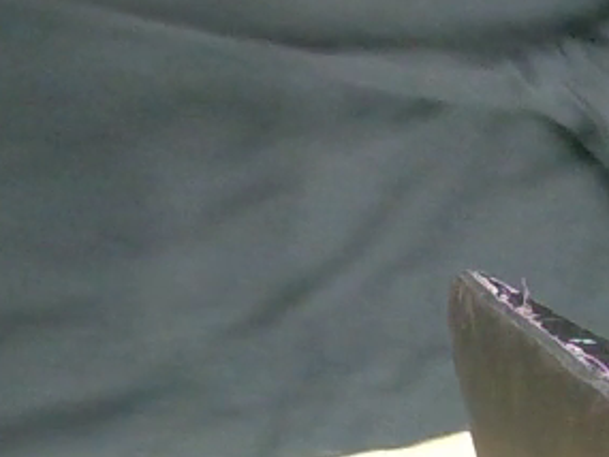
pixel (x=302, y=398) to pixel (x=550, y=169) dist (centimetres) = 10.6
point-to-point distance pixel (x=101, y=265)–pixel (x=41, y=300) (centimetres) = 1.8
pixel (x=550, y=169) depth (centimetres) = 27.0
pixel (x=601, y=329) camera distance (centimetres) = 27.1
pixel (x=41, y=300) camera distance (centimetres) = 21.0
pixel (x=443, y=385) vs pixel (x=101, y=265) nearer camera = pixel (x=101, y=265)
